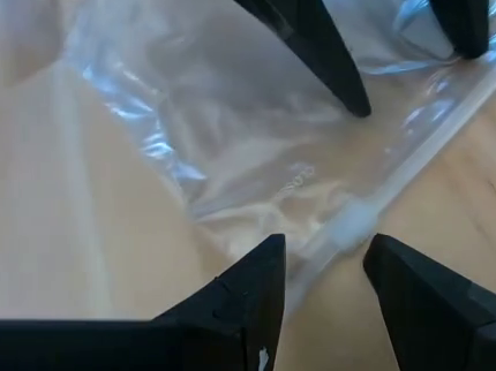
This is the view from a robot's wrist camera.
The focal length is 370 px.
**What's the left/right, up/down, in/out move that gets the jaws onto the white slider at [350, 221], in centimetres?**
Right: 0.6 cm, up: 0.6 cm, forward: 0.9 cm

